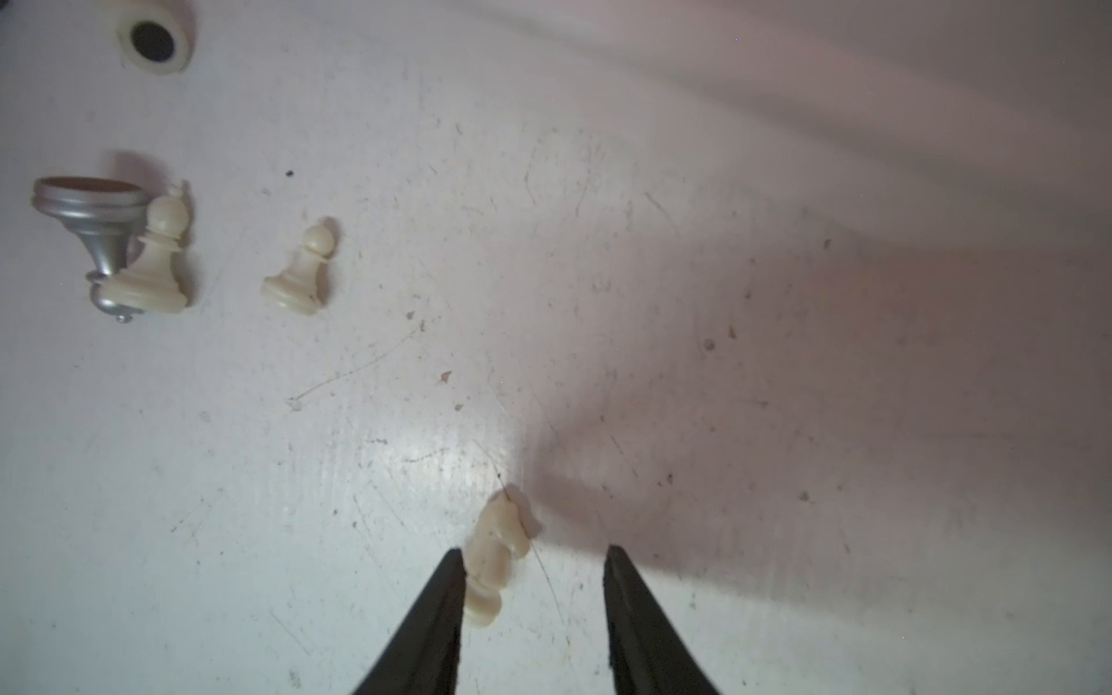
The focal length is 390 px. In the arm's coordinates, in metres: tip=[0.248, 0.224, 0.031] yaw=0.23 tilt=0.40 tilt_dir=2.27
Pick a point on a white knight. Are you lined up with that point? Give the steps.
White knight: at (500, 556)
Where the gripper would land: (555, 511)
Offset right in the image ≈ -0.016 m
Offset up in the image ≈ -0.010 m
Image right, in the arm's axes = (cos(yaw), sin(yaw)) = (cos(0.23), sin(0.23)) = (0.974, 0.228)
Image up, in the arm's axes = (-sin(yaw), cos(yaw)) = (-0.228, 0.974)
Move = offset right * image right + offset up * image up = -0.016 * (0.974, 0.228) + (-0.010) * (-0.228, 0.974) = (-0.013, -0.013) m
Goal = tip + move = (0.248, 0.224) + (-0.013, -0.013) = (0.235, 0.211) m
Length of the move = sqrt((-0.013)^2 + (-0.013)^2) = 0.018 m
Lined up (within 0.02 m)? 0.018 < 0.02, so yes
